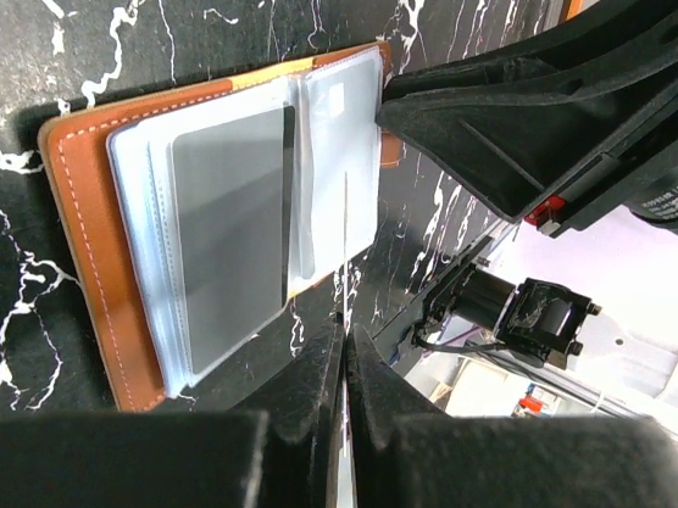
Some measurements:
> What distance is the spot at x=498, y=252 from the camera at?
The spot at x=498, y=252 lies at roughly 0.729 m from the camera.
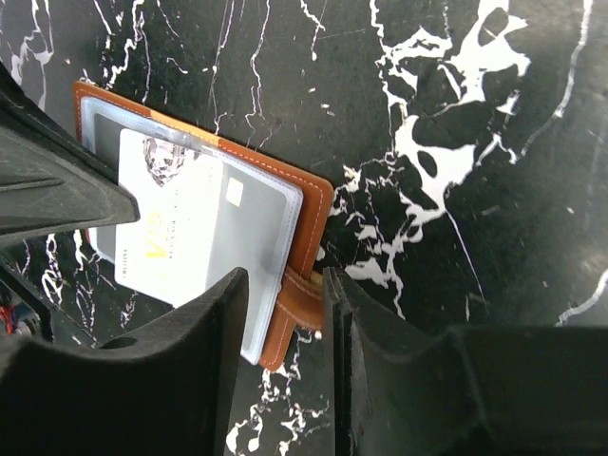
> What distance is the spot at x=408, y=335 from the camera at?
The spot at x=408, y=335 lies at roughly 0.077 m from the camera.
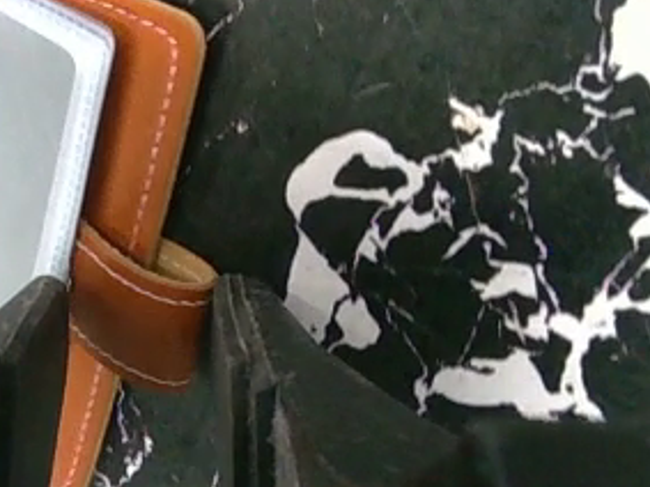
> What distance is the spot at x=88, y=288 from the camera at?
The spot at x=88, y=288 lies at roughly 0.149 m from the camera.
